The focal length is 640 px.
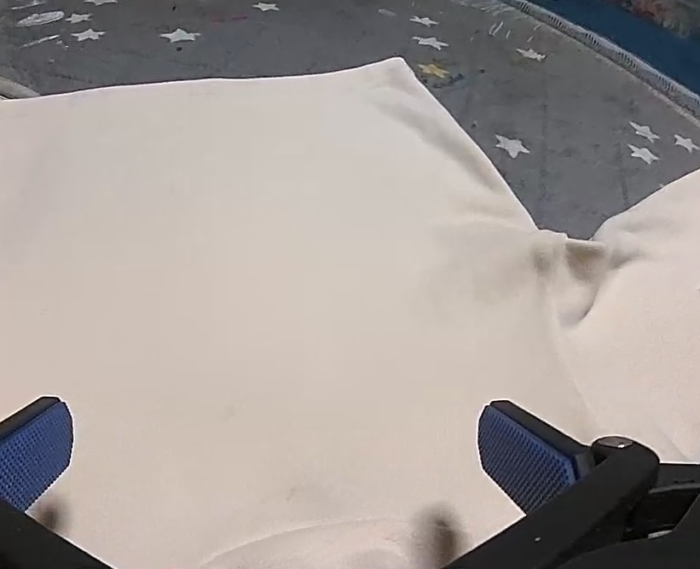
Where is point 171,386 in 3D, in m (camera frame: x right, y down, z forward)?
(-0.057, 0.034, 0.199)

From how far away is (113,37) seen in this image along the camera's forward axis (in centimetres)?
42.5

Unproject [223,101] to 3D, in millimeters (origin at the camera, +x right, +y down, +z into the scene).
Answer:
(-71, -104, 345)

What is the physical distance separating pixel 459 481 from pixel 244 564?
0.233ft

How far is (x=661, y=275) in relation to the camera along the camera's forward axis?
27.5cm

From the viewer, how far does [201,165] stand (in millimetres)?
295

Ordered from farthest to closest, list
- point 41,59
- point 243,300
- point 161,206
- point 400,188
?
point 41,59 → point 400,188 → point 161,206 → point 243,300

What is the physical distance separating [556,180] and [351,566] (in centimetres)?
25.3

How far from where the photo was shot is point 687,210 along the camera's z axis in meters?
0.319

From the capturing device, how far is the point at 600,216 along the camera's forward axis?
1.046ft

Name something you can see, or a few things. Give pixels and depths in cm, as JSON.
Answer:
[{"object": "shirt", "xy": [205, 264], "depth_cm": 24.5}, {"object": "table", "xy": [273, 34], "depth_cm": 45.2}]

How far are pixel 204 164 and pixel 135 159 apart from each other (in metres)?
0.035

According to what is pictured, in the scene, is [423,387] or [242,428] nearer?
[242,428]

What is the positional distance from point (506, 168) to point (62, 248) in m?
0.233

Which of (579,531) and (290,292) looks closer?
(579,531)

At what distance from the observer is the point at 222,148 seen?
310 mm

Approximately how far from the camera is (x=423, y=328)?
0.232m

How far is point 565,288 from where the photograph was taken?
0.808 ft
